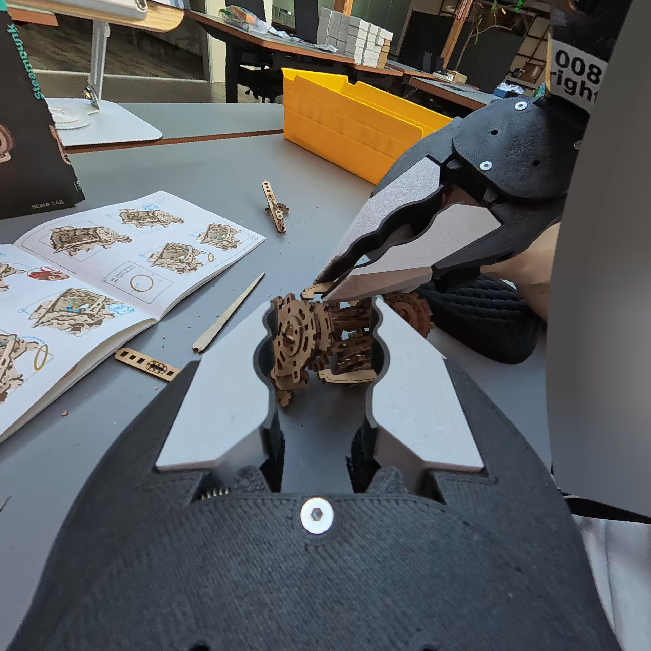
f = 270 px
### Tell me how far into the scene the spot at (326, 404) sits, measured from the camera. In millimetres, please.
192 millimetres

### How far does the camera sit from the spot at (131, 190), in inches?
12.2 inches

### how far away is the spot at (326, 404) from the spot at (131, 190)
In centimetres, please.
32.5 centimetres

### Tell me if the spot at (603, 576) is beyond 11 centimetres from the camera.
Yep

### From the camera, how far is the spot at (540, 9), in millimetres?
4440 millimetres

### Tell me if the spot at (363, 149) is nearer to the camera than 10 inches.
Nope

